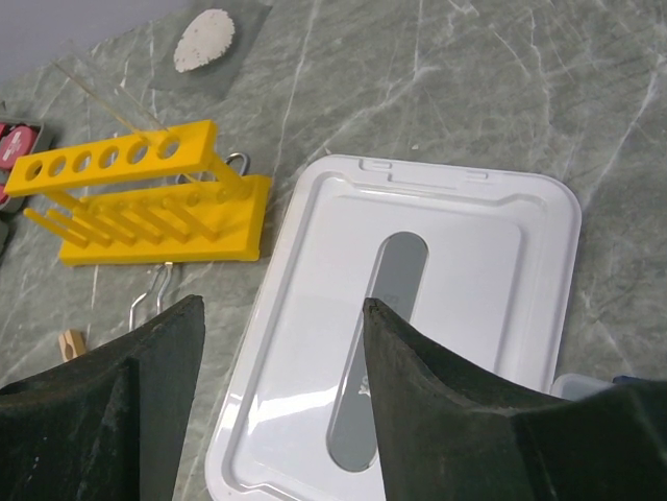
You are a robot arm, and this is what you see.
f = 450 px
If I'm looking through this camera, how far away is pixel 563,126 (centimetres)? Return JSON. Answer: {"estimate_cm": 34.8}
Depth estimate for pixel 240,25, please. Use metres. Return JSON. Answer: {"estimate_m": 0.498}
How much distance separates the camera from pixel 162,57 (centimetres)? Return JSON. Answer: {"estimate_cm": 52.5}
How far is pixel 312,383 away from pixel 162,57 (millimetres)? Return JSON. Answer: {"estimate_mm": 426}
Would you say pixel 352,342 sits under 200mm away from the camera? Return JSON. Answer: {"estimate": false}
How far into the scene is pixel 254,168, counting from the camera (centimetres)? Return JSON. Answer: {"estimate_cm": 42.8}
